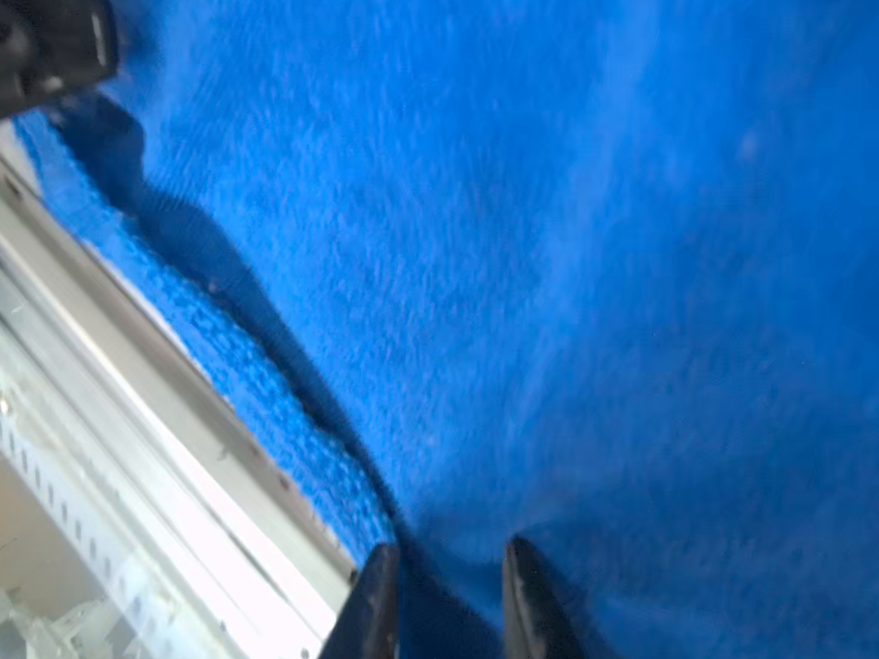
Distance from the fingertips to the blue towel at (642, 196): 3 in.
